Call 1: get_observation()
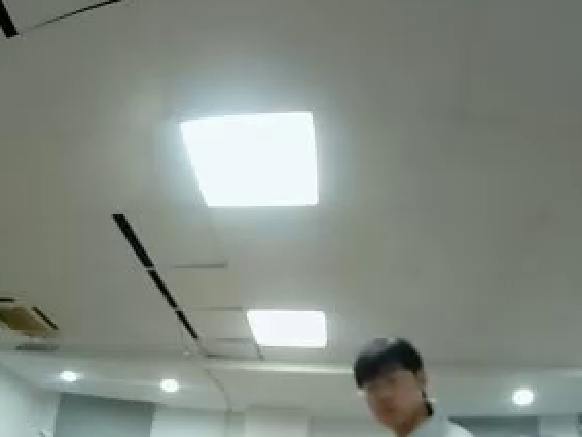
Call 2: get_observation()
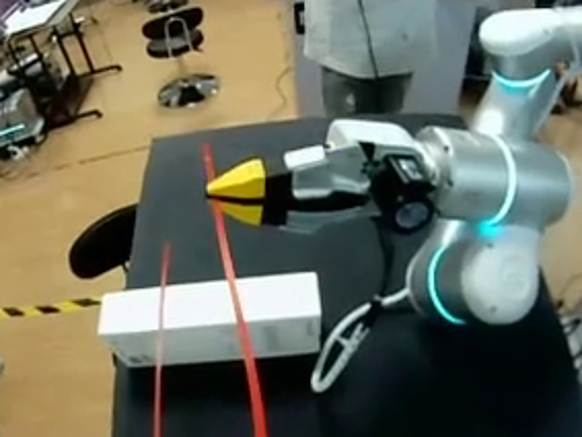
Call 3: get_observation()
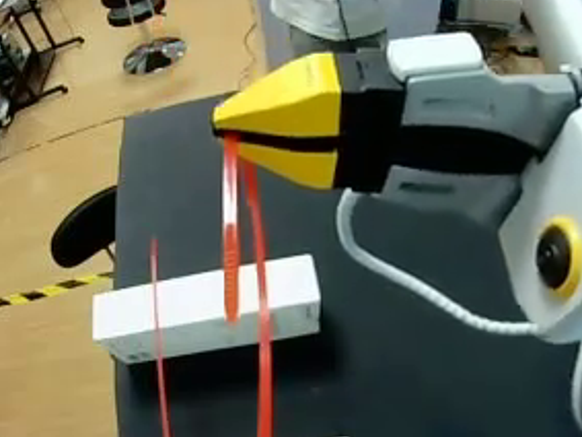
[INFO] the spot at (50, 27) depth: 2.86 m
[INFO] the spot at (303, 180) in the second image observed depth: 0.34 m
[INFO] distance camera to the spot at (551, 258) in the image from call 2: 1.61 m
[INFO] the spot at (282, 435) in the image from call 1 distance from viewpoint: 4.86 m
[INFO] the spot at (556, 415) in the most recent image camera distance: 0.49 m
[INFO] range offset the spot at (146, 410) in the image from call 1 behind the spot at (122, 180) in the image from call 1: 2.97 m
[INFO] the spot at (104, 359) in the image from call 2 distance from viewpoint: 1.41 m
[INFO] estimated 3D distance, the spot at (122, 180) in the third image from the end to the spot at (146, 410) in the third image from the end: 4.19 m
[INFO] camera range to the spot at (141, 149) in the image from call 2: 2.18 m
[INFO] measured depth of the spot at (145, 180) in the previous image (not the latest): 0.84 m
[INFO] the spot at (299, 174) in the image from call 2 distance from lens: 0.34 m
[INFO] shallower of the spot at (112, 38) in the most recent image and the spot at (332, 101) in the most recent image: The spot at (332, 101) in the most recent image
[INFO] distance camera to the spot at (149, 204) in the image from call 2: 0.79 m
